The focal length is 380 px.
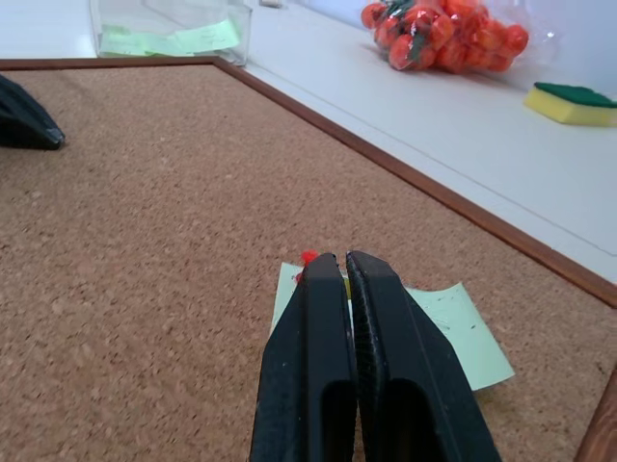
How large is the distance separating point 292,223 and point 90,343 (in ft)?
0.306

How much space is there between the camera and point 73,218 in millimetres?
149

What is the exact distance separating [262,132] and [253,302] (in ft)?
0.480

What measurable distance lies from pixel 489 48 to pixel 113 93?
1.652 ft

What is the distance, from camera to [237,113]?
0.877ft

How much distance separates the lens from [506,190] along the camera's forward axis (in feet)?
0.933

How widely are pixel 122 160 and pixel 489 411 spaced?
0.188 m

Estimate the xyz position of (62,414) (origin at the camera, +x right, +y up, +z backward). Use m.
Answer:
(-0.059, -0.045, -0.093)

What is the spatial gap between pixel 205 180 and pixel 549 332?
0.539ft

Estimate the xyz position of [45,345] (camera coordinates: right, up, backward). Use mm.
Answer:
(-72, -32, -106)

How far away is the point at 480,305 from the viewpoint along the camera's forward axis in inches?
6.04

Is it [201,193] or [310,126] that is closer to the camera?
[201,193]

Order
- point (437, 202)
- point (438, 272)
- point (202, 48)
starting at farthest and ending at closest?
point (202, 48), point (437, 202), point (438, 272)

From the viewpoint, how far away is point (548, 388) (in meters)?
0.127

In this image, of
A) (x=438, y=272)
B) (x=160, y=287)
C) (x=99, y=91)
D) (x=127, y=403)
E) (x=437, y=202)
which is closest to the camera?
(x=127, y=403)

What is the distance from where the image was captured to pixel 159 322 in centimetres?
11.8

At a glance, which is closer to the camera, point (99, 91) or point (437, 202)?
point (437, 202)

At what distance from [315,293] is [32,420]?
0.252ft

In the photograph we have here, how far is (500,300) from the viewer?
15.8cm

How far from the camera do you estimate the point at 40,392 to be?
3.77 inches

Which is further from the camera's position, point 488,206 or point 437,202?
point 488,206

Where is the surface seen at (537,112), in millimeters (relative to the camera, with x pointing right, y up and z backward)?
(304, 155, -486)

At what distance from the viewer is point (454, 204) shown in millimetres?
216
